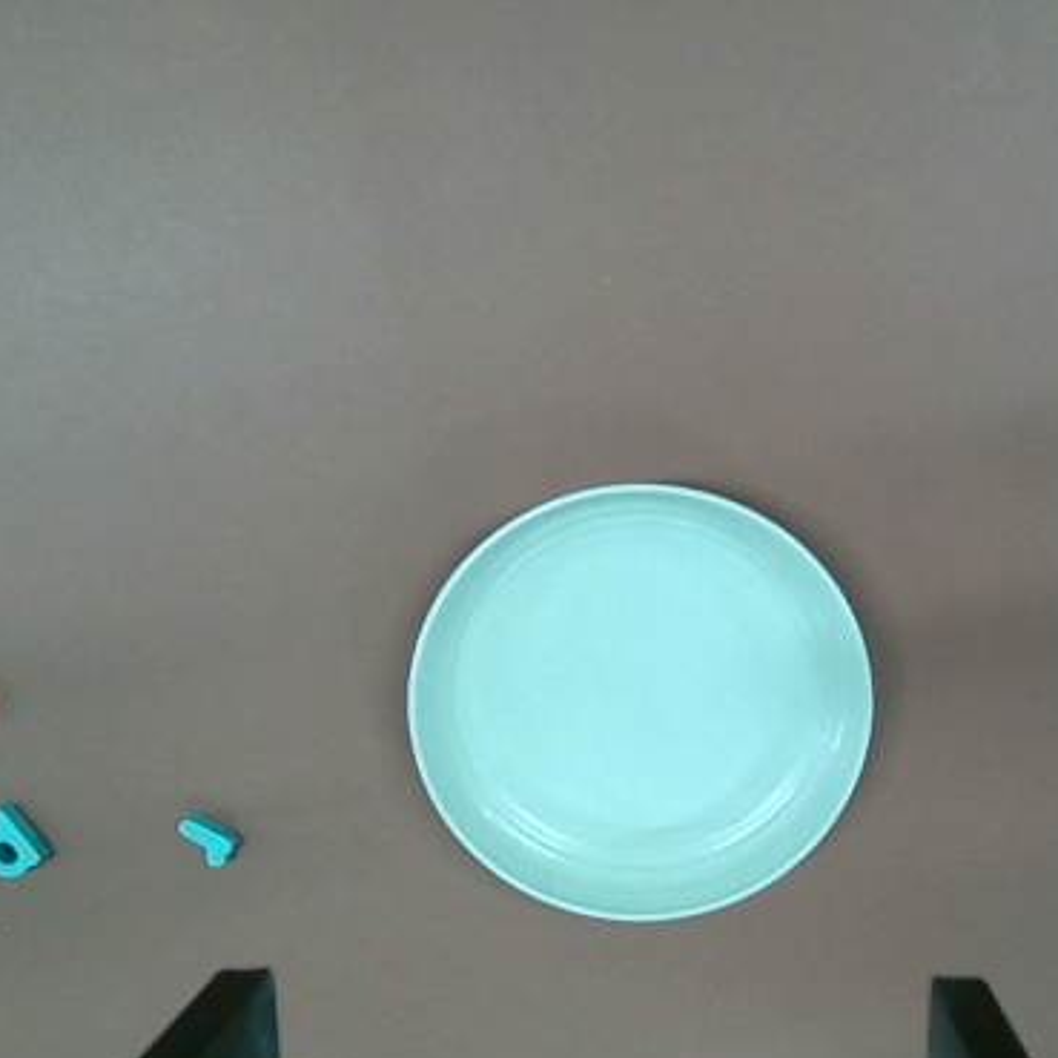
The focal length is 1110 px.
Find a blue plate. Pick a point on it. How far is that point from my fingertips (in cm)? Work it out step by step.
Where the fingertips would meet: pixel (613, 1002), depth ≈ 16.4 cm
Blue plate: pixel (637, 706), depth ≈ 49.6 cm
Ahead = object depth − fingertip depth = 49.6 − 16.4 = 33.2 cm
Right of the fingertips ≈ -1.1 cm
Down from the fingertips ≈ -1.1 cm
Distance = √(ahead² + right² + down²) = √(33.2² + (-1.1)² + (-1.1)²) = 33.2 cm
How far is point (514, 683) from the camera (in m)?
0.49
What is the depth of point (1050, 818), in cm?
52.0
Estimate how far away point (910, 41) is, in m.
0.43
